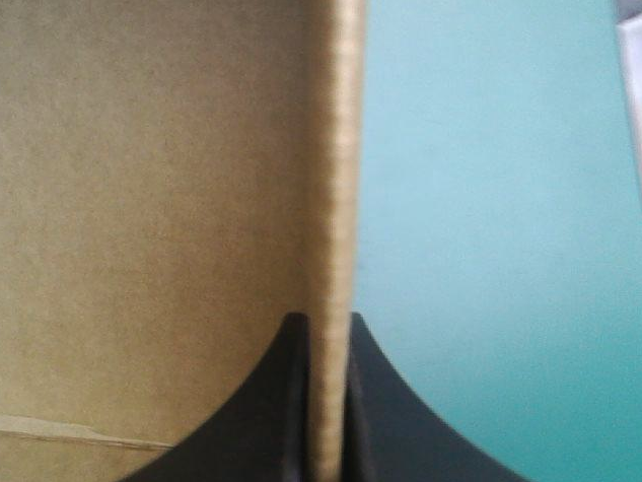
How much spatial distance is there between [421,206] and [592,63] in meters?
0.134

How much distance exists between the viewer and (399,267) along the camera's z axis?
0.273 m

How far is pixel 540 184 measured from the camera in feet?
0.935

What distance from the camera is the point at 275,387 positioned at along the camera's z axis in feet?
0.283

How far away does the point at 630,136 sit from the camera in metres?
0.294

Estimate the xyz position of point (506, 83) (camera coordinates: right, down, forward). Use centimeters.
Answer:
(10.5, -8.9, 28.3)

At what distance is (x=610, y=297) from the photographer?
0.957 ft

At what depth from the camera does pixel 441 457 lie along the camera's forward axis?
0.221 feet

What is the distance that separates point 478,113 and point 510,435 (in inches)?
7.04

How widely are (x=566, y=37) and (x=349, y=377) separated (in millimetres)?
279

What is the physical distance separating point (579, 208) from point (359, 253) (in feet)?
0.429

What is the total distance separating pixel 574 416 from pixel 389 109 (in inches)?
7.88

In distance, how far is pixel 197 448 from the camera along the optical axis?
6.8 centimetres

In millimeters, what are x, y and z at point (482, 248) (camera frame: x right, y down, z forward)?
(90, 4, 280)

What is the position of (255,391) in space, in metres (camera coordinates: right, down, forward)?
(-0.011, 0.025, 0.085)

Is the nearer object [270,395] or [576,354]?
[270,395]

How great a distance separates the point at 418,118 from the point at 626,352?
0.179 metres

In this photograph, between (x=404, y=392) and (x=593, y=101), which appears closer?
(x=404, y=392)

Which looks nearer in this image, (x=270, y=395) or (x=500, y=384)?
(x=270, y=395)

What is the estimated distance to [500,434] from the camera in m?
0.281

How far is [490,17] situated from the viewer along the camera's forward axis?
282mm
